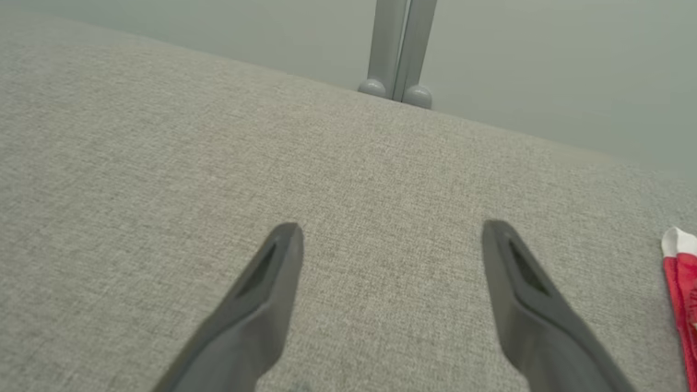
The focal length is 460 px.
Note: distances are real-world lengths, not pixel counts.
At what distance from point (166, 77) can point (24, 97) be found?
70mm

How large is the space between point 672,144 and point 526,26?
23.2 cm

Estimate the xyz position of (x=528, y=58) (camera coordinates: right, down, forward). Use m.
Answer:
(0.208, -0.158, 0.511)

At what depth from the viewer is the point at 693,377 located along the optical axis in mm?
152

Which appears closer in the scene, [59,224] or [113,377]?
[113,377]

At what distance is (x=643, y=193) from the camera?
24.7cm

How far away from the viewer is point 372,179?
0.216m

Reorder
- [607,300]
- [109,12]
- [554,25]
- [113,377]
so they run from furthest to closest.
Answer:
1. [109,12]
2. [554,25]
3. [607,300]
4. [113,377]

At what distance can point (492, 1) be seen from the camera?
485 millimetres

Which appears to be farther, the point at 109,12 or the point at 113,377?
the point at 109,12

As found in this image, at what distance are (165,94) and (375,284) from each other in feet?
0.538

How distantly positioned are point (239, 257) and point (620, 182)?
21.8 centimetres

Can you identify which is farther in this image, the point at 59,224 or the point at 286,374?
the point at 59,224

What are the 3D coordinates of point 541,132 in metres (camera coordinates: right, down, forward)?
(0.245, -0.080, 0.560)

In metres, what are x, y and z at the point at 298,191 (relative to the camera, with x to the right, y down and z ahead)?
(-0.022, -0.002, 0.202)

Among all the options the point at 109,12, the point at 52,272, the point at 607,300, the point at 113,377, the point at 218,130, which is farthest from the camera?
the point at 109,12

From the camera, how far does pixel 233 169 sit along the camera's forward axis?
0.207 meters

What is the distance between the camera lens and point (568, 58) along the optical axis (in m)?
0.497

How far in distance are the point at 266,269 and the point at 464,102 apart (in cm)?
51.9

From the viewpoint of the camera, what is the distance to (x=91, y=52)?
28.5 cm

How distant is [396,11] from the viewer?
0.518 meters

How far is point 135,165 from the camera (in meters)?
0.200

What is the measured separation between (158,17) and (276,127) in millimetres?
452
